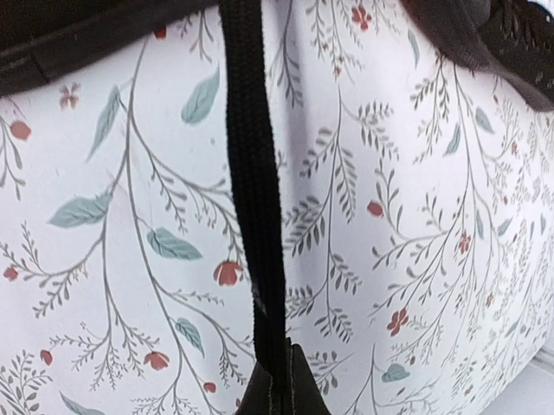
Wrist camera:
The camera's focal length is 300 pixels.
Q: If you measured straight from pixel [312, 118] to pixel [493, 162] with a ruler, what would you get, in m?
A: 0.162 meters
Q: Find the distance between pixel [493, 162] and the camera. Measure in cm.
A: 18.5 centimeters
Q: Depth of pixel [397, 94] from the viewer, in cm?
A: 14.2 centimeters
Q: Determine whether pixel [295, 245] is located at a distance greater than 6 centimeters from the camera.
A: yes
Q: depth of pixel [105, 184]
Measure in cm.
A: 10.1 centimeters
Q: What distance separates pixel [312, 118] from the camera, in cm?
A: 12.7 centimeters
